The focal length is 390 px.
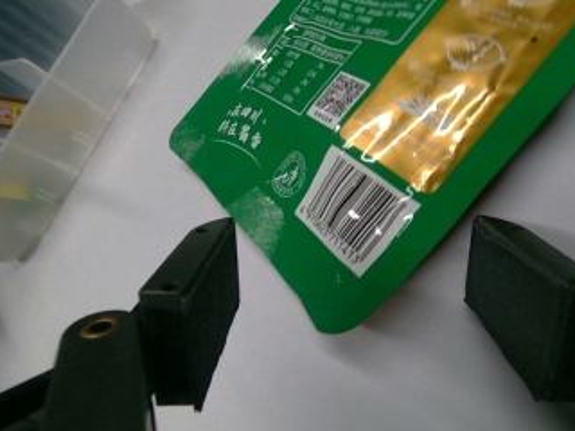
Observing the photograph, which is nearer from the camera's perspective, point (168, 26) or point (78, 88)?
point (78, 88)

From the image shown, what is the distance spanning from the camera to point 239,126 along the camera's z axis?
0.603 feet

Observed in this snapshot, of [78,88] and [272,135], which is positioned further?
[78,88]

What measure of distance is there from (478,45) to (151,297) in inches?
4.72

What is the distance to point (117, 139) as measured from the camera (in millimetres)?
296

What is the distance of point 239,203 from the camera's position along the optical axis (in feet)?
0.540

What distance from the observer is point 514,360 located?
7.3 centimetres

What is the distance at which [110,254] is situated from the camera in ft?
0.765

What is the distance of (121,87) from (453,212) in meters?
0.291

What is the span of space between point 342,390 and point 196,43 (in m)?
0.254

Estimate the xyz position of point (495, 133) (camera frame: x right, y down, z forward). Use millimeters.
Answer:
(60, -24, 108)

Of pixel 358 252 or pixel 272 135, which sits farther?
pixel 272 135

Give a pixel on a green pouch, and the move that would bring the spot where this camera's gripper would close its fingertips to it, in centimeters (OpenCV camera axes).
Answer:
(389, 135), offset (1.5, -3.3, 1.5)

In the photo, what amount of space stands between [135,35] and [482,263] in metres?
0.319

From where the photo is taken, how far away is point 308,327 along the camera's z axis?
0.131m

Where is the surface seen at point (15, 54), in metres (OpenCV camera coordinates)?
(-0.248, -0.148, 0.377)

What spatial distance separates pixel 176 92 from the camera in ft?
0.885

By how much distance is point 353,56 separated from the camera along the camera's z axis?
0.500 ft
